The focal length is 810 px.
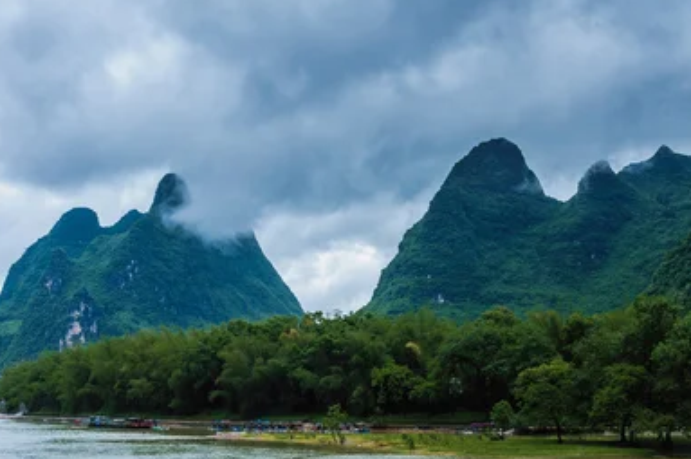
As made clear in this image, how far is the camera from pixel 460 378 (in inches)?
2630

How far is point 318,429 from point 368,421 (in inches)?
179

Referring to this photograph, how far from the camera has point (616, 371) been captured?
4601 cm

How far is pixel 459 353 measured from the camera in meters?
65.7

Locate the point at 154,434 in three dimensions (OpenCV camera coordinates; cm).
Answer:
(-1614, 1745, 7053)

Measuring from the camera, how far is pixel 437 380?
67180mm

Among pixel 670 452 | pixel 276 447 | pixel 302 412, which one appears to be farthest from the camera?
pixel 302 412

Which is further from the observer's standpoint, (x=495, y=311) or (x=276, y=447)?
(x=495, y=311)

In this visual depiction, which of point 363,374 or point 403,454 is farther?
point 363,374

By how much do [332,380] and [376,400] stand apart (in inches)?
184

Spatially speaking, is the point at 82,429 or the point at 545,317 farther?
the point at 82,429

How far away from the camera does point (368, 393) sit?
7180cm

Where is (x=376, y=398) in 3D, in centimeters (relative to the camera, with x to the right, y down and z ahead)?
(278, 1499, 7162)

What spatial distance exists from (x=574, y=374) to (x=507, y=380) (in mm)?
13121

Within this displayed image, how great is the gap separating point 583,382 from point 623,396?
4.50 meters

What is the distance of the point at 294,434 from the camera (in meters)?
64.6

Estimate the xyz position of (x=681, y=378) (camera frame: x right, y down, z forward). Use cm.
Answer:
(1859, 829, 4324)

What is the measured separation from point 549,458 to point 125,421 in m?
52.2

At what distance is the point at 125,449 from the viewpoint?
177 ft

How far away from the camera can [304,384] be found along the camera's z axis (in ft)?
249

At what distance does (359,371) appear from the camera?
74371 millimetres

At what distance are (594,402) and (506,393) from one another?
65.2ft

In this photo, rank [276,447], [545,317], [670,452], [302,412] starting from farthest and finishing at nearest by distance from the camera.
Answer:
[302,412] > [545,317] > [276,447] > [670,452]
